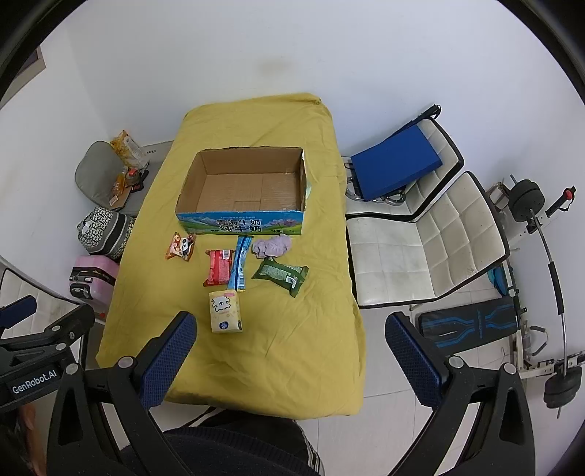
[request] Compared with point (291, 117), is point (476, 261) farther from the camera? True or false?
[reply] false
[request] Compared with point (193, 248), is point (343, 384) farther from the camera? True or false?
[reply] false
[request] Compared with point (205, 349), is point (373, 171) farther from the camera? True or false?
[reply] true
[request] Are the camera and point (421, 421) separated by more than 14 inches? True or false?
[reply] true
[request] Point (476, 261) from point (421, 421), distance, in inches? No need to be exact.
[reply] 37
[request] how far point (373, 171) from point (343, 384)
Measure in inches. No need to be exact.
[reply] 36
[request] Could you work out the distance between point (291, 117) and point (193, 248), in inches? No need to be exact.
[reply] 25
